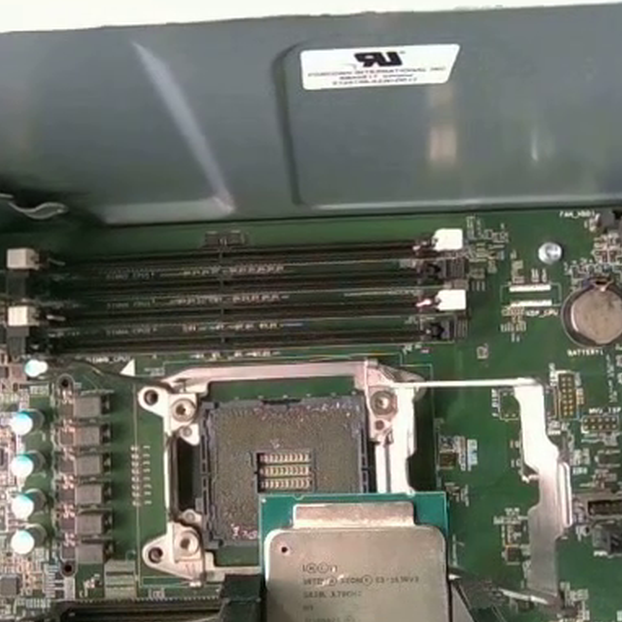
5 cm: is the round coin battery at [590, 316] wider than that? No.
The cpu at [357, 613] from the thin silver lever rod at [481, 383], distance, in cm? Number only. 11
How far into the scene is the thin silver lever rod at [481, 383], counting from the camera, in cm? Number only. 23
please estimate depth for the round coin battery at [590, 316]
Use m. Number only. 0.23
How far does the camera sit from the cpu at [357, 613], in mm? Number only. 142
